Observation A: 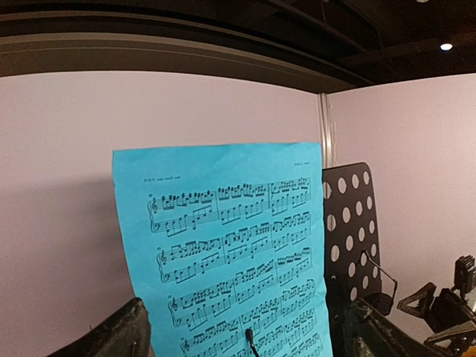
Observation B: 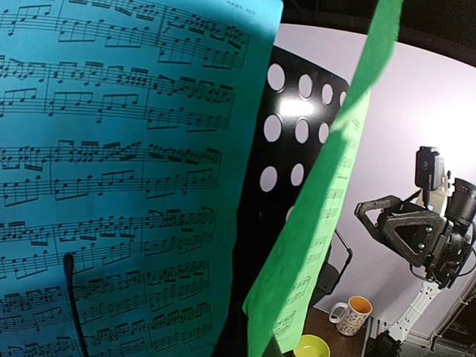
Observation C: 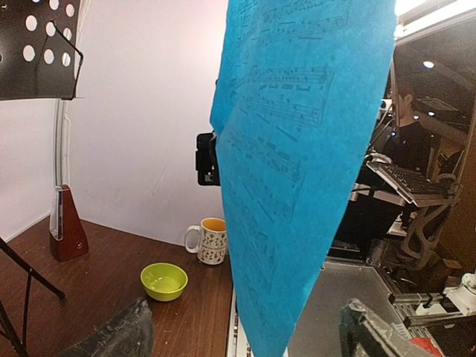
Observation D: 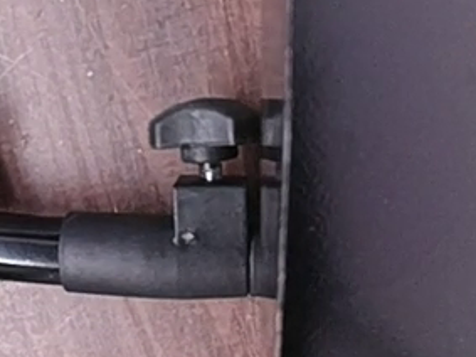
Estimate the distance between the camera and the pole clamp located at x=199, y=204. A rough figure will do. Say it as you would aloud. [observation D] One hundred thirty-four millimetres
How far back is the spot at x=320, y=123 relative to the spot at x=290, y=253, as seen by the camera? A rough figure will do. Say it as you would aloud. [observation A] Six hundred fifty-nine millimetres
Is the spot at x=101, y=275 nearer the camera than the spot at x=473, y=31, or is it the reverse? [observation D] The spot at x=473, y=31
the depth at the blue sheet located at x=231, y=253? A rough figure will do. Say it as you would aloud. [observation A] Two hundred thirteen millimetres
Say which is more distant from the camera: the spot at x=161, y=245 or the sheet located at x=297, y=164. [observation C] The spot at x=161, y=245
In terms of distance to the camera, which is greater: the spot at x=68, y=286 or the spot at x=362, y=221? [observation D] The spot at x=68, y=286
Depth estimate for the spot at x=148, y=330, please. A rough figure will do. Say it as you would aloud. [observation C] Eighty-eight millimetres
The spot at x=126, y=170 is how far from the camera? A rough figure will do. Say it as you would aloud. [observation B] One hundred twenty-four millimetres
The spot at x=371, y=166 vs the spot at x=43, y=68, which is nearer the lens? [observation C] The spot at x=43, y=68
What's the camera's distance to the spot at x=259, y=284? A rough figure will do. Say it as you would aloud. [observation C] One hundred seventeen millimetres
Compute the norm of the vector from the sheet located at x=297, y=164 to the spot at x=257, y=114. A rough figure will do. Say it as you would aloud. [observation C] Forty-nine millimetres
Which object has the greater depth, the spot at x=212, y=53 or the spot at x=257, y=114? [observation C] The spot at x=212, y=53
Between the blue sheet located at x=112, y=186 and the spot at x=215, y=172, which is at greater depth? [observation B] The spot at x=215, y=172
